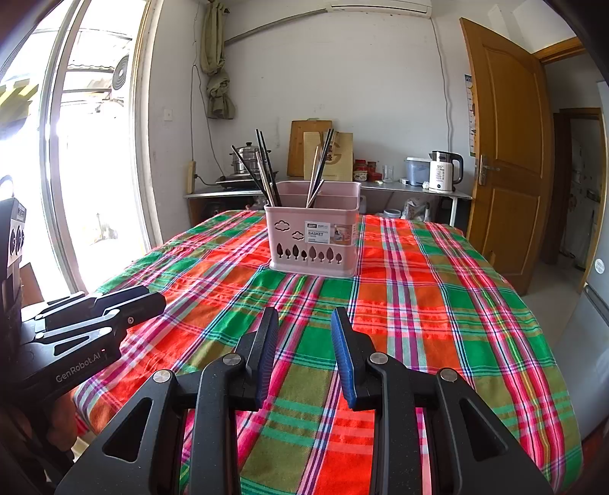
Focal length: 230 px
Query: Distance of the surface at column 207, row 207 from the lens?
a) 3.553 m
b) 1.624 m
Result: b
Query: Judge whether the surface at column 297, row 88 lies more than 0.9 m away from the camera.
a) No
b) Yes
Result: b
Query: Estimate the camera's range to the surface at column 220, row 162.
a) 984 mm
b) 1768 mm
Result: b
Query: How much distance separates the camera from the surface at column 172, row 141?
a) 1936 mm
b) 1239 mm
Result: b
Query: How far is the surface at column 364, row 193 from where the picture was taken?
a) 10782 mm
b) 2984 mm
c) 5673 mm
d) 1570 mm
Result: d
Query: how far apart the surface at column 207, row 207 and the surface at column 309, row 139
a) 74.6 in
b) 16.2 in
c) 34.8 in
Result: c
